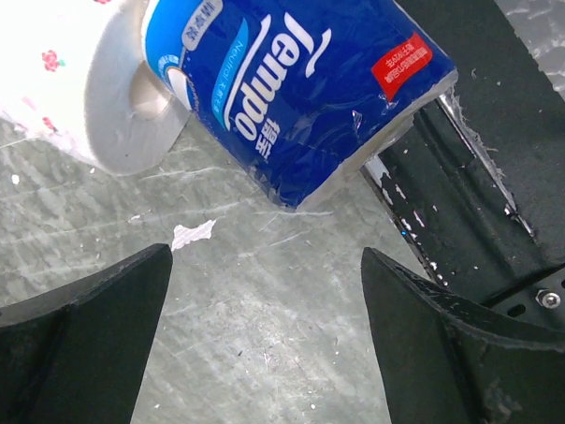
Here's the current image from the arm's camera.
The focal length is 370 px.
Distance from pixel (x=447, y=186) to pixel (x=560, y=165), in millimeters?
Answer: Around 64 millimeters
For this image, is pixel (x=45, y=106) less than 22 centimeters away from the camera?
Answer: Yes
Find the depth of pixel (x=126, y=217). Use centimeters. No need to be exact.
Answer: Around 27 centimeters
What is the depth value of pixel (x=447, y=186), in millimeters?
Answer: Around 232 millimeters
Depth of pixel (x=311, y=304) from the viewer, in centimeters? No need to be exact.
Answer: Around 25 centimeters
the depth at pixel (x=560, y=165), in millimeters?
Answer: Around 217 millimeters
